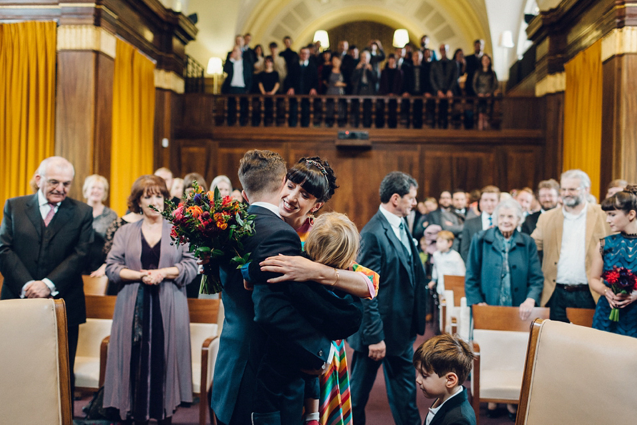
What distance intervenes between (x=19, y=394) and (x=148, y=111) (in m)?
7.36

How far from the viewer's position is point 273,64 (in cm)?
932

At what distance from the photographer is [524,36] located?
37.9ft

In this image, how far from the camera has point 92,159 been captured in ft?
21.3

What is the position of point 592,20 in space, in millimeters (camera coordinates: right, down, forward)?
(3800, -2651, 7199)

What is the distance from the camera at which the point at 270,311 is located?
1.53 m

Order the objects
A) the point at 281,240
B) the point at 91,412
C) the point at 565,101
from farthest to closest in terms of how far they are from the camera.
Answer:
the point at 565,101 > the point at 91,412 > the point at 281,240

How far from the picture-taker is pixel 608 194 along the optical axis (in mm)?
4465

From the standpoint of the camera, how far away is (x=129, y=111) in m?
7.73

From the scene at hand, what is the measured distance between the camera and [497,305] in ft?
11.3

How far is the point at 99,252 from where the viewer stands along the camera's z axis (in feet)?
13.5

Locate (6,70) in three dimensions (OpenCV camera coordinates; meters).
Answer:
(-3.97, -1.81, 6.62)

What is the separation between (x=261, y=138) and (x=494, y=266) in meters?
6.02

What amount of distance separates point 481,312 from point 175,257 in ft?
6.38

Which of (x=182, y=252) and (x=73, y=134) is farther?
(x=73, y=134)

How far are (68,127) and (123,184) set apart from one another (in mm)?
1231

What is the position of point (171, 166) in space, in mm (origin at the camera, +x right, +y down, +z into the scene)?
(-2556, -802, 9039)

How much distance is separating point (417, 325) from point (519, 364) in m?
0.90

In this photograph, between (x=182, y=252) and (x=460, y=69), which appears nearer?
(x=182, y=252)

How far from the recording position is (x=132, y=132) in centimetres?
783

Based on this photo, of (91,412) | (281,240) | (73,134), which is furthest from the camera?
(73,134)

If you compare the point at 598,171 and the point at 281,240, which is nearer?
the point at 281,240

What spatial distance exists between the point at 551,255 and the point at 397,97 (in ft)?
18.0
